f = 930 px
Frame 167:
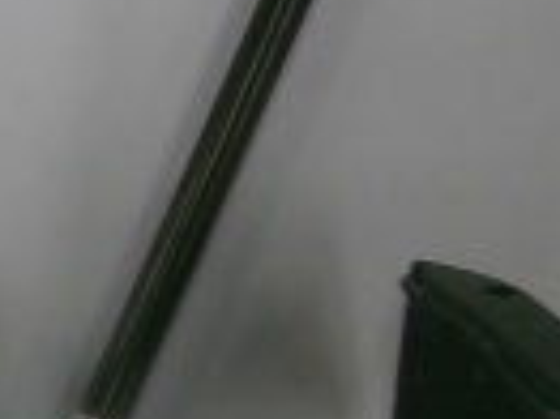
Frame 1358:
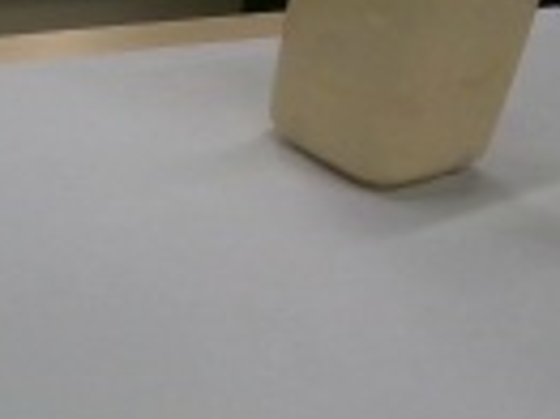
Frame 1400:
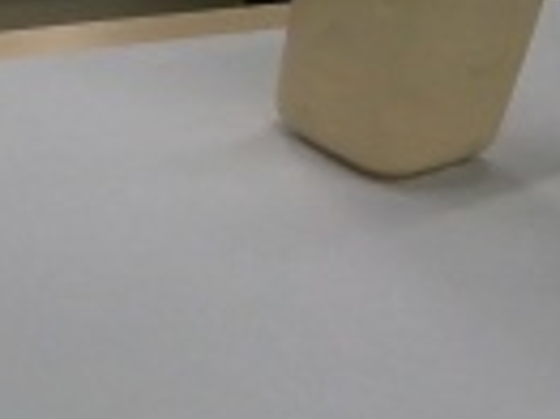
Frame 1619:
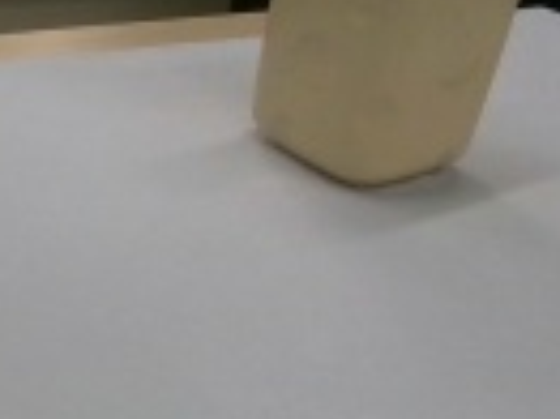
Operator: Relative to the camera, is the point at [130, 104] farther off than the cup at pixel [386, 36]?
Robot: Yes.
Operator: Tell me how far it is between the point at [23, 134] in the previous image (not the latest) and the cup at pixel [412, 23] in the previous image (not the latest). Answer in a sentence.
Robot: My estimate is 16.6 centimetres.
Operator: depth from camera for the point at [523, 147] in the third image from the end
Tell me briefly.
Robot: 49.7 centimetres from the camera.
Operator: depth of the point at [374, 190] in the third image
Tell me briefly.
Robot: Somewhere near 41.0 centimetres.
